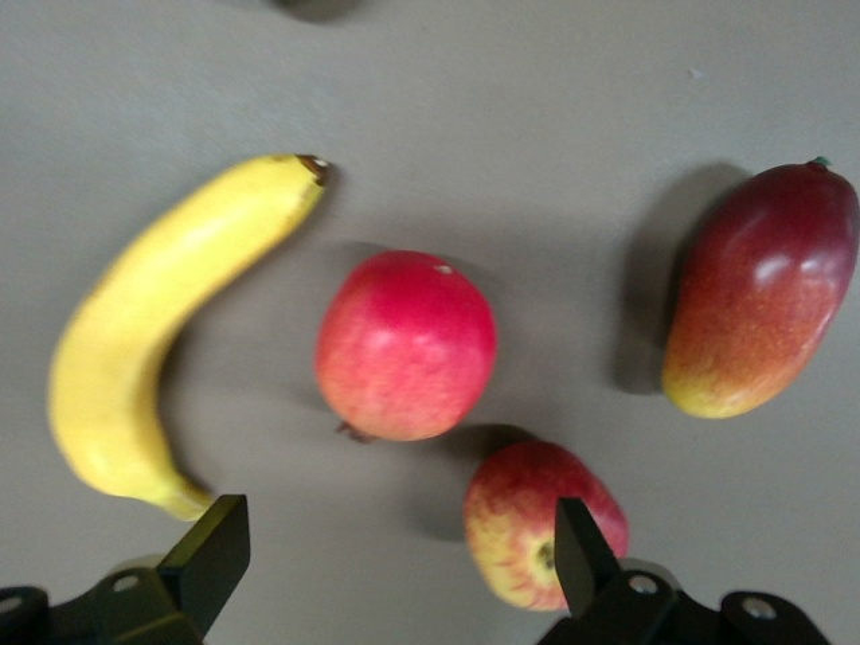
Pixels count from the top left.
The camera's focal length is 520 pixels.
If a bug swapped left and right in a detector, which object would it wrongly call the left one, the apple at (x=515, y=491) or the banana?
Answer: the apple
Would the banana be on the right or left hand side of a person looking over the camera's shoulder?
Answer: left
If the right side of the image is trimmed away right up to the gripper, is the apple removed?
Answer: yes
